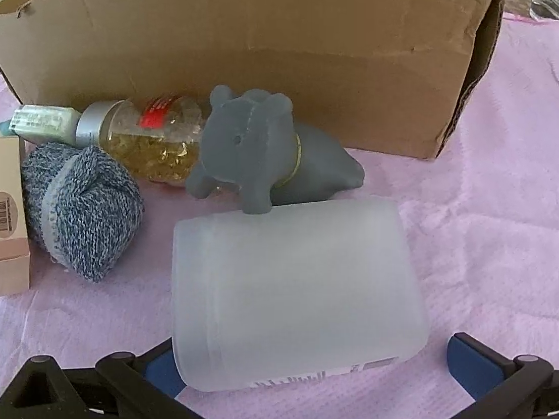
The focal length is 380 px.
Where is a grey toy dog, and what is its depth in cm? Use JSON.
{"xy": [254, 148], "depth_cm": 12.3}
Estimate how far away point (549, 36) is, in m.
0.284
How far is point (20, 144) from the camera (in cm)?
16.3
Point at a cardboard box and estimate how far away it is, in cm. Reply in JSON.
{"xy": [153, 7], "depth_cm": 12.4}
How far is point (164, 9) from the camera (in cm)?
12.5
